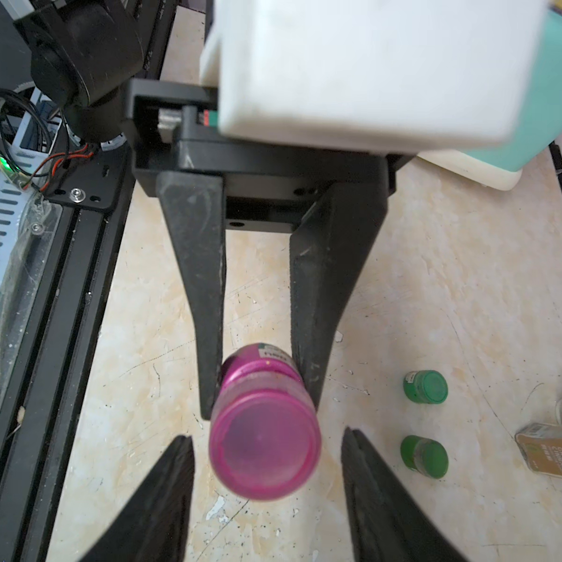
**would sliding the gripper to the right take it further from the green jar near (425, 387)?**
No.

**Quick check: if the gripper pushes 300 mm straight ahead, do the fingertips go beyond the green jar near (425, 387)?**
Yes.

**The green jar near (425, 387) stays put; if you carried the magenta paint jar near (266, 432) there, would you move it right or left across the image?**
Right.

**Would carrying the green jar near (425, 387) to the magenta paint jar near (266, 432) move it farther from the camera or closer to the camera?**
Closer.

